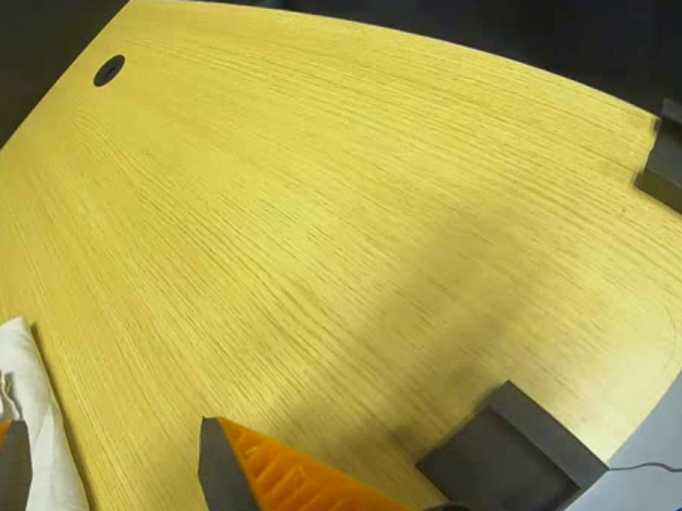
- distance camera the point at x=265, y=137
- I'd say 13.7 inches.
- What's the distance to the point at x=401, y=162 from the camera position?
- Depth: 11.4 inches.
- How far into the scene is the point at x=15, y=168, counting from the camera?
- Roughly 20.2 inches from the viewpoint.
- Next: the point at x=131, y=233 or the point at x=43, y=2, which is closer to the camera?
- Pretty sure it's the point at x=131, y=233.
